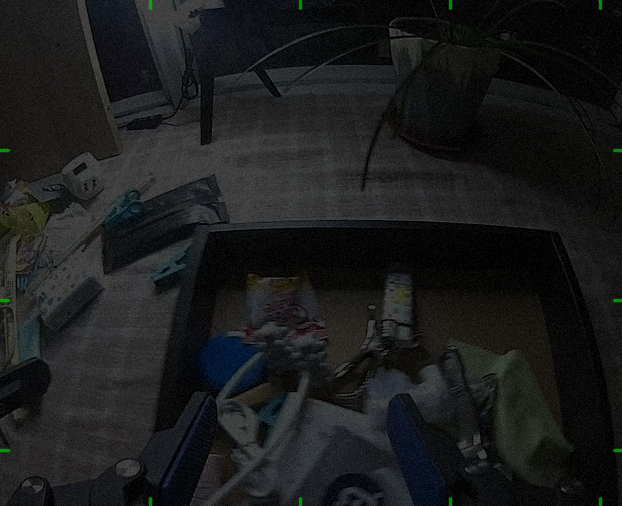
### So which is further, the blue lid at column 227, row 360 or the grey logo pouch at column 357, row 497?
The blue lid.

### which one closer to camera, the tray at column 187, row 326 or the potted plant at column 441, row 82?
The tray.

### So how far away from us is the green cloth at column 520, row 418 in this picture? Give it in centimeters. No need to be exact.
20 cm.

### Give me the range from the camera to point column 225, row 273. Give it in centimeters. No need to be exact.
30 cm.

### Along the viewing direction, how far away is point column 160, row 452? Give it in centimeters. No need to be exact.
7 cm.

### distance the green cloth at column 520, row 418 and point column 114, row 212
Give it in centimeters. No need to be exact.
43 cm.

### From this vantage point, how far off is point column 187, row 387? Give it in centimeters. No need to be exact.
22 cm.

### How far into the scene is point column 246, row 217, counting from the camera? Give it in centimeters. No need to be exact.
35 cm.

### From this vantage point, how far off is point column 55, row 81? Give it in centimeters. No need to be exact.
37 cm.

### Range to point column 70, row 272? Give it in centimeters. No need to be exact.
29 cm.

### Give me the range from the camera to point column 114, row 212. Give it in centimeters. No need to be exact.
35 cm.

